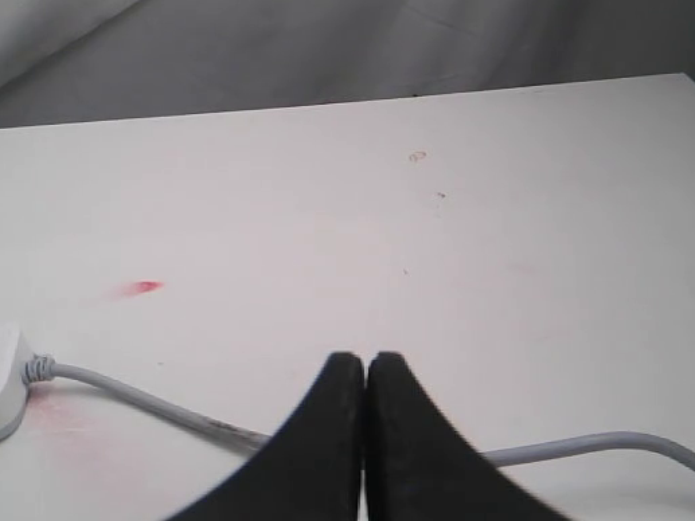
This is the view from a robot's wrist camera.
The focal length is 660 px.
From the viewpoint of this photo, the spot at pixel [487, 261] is 435 mm away.
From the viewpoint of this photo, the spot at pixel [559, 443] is 306 mm away.
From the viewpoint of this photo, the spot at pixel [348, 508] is 70 mm away.
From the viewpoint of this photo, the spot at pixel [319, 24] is 891 mm away.
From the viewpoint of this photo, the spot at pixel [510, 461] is 301 mm away.
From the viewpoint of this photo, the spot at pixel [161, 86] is 930 mm away.
